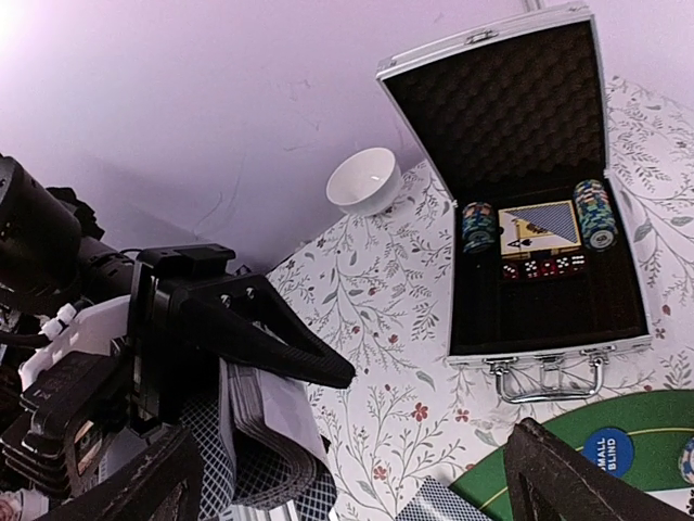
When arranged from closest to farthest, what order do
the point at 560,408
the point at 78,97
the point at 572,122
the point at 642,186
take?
the point at 560,408, the point at 572,122, the point at 642,186, the point at 78,97

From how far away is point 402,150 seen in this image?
64.3 centimetres

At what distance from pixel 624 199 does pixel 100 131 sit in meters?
0.73

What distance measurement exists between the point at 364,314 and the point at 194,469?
1.270 ft

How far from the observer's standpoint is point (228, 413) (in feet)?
0.38

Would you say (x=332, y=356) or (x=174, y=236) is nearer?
(x=332, y=356)

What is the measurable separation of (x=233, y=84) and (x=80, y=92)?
23.9 centimetres

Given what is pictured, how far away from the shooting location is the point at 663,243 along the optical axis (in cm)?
30.2

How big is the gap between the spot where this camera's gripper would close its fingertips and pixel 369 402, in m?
0.32

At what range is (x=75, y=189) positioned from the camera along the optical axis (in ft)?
1.61

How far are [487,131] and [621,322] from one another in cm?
23.7

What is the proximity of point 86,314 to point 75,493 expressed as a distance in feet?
0.24

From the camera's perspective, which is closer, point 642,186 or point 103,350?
point 103,350

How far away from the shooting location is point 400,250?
505 millimetres

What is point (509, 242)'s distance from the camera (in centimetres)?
38.2

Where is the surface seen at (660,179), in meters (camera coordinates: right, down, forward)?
(0.385, -0.097, 0.337)

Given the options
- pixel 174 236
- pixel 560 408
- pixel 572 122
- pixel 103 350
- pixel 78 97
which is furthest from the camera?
pixel 174 236

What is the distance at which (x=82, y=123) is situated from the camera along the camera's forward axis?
43.6 cm

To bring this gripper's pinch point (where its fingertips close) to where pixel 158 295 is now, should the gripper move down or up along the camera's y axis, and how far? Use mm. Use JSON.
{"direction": "up", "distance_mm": 37}

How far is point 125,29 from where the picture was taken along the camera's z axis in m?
0.38

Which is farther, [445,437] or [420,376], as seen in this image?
[420,376]

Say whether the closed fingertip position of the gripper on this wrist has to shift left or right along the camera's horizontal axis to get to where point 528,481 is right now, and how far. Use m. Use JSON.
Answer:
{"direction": "right", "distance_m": 0.047}

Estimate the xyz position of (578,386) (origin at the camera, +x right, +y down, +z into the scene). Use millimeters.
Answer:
(213, 119, 285)

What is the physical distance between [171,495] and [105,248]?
0.17m

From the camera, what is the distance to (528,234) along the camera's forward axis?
376mm

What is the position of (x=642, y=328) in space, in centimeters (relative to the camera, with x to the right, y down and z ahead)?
(25.9, 6.2, 25.2)

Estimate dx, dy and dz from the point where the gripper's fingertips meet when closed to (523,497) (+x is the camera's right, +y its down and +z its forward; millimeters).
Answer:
(47, 14, -13)
